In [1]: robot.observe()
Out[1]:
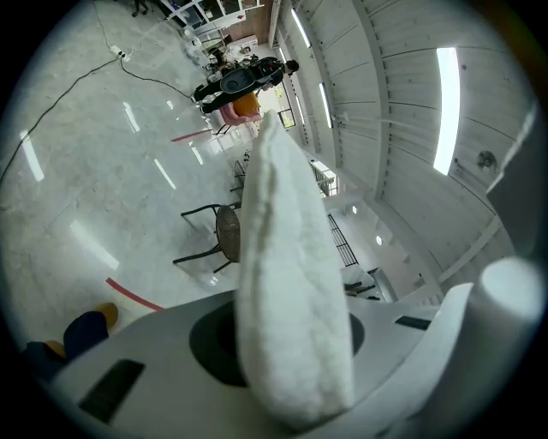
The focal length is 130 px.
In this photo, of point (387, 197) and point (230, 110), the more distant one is point (387, 197).
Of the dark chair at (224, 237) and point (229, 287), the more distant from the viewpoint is point (229, 287).
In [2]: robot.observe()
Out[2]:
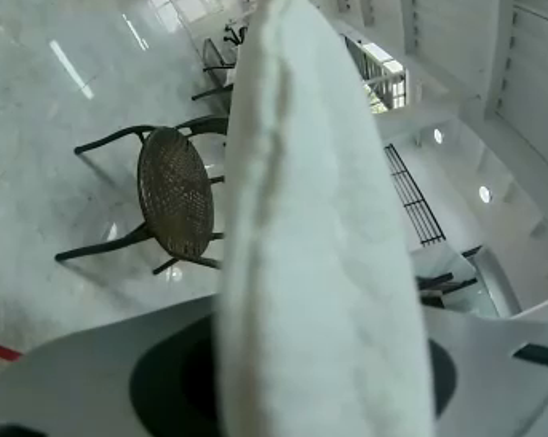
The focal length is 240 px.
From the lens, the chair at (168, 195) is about 2 feet away.
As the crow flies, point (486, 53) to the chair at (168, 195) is 10 feet.
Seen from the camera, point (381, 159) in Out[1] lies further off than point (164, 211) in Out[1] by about 3 feet.
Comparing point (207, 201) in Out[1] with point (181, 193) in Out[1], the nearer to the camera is point (181, 193) in Out[1].
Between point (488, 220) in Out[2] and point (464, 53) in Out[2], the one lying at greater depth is point (488, 220) in Out[2].
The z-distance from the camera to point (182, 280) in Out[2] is 4 feet.
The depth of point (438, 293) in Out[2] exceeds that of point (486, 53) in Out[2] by 13 feet.
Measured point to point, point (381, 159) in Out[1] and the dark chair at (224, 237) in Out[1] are 8 feet apart.
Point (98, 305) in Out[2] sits 2 feet from the camera.
